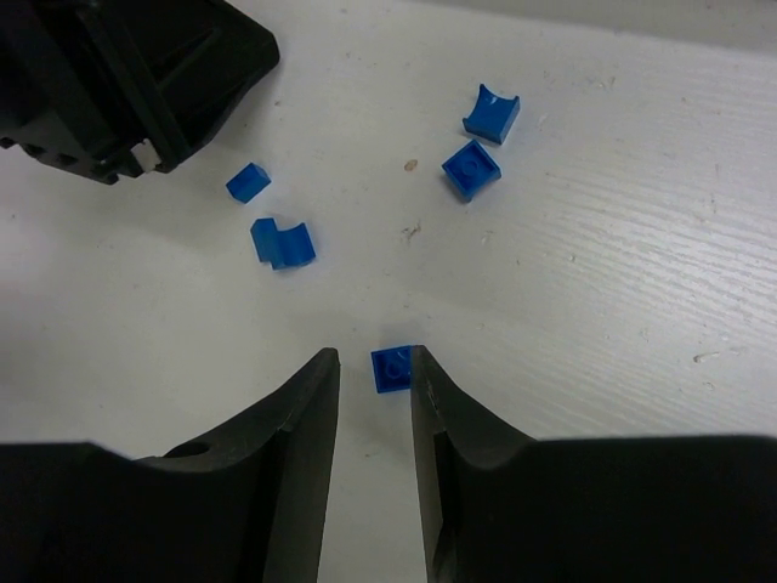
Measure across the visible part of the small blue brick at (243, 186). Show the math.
Actual span ≈ 1.7 cm
Opposite edges: (233, 196), (263, 170)
Apparent span = √((263 - 233)² + (196 - 170)²) = 40 px
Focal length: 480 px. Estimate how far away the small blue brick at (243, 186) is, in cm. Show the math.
Distance from the camera = focal length × actual span / apparent span = 480 × 1.7 / 40 = 20.4 cm
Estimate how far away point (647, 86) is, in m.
0.169
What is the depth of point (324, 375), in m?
0.116
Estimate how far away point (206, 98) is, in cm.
17.6
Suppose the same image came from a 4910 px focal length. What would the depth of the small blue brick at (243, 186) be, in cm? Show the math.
Distance from the camera = focal length × actual span / apparent span = 4910 × 1.7 / 40 = 208.7 cm
